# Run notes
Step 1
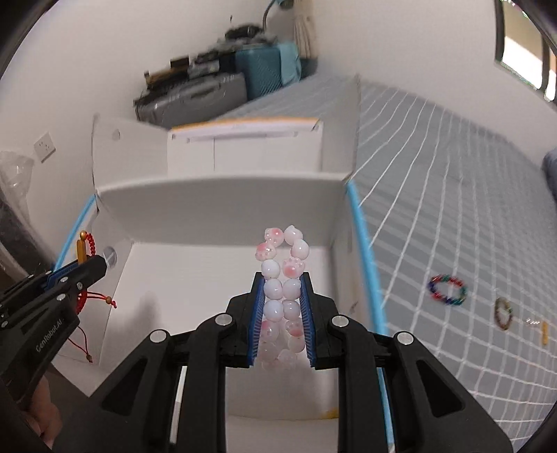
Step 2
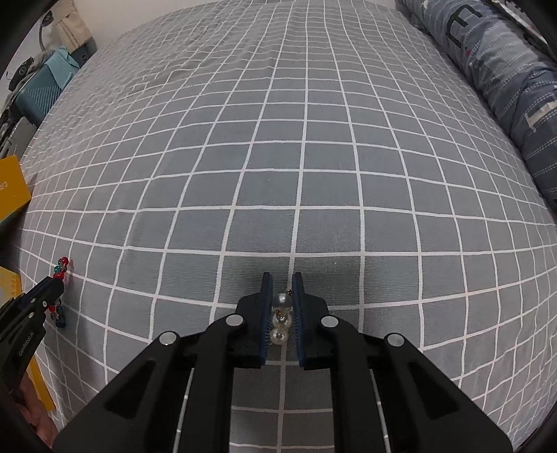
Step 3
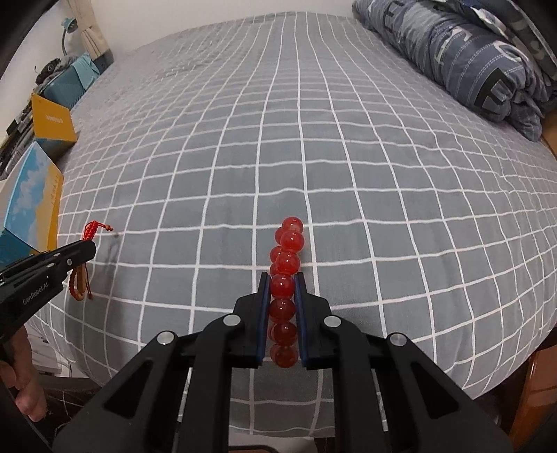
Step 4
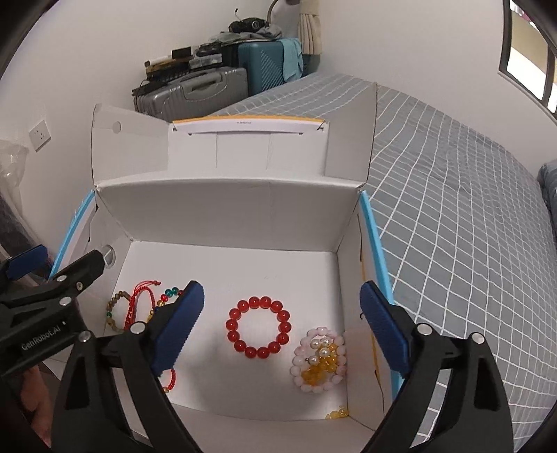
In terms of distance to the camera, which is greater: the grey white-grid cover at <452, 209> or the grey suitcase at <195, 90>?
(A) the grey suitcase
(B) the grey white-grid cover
A
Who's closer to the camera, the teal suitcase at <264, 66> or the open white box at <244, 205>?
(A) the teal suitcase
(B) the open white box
B
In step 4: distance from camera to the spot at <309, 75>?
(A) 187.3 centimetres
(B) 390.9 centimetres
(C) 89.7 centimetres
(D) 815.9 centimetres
C
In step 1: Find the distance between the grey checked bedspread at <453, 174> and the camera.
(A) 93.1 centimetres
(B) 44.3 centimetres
B
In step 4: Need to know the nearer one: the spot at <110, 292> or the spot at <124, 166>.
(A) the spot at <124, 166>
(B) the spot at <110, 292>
B
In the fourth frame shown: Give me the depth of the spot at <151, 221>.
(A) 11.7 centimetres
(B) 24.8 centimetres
B
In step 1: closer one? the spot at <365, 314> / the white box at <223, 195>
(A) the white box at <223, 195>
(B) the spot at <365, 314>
B
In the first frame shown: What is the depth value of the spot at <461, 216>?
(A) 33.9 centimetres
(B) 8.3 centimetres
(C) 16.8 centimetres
A
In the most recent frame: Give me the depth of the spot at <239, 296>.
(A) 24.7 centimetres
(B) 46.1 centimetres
A
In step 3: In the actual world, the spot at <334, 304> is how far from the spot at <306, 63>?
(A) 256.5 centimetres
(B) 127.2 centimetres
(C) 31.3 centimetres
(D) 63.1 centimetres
D
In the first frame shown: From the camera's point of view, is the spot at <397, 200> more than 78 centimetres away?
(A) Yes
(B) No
B
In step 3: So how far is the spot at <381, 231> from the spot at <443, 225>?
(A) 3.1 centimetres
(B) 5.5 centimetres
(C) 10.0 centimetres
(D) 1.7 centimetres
C
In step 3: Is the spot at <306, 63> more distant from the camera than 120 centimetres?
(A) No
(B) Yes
A
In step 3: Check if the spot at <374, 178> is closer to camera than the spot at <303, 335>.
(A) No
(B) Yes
A
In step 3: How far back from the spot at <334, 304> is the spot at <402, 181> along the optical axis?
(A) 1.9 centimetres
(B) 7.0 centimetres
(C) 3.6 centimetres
B
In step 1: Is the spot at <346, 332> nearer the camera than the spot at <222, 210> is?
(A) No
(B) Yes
B
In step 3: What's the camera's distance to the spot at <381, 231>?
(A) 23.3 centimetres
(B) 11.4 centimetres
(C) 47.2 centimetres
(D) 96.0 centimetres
A
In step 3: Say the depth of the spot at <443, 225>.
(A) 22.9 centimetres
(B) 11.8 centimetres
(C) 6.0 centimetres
A
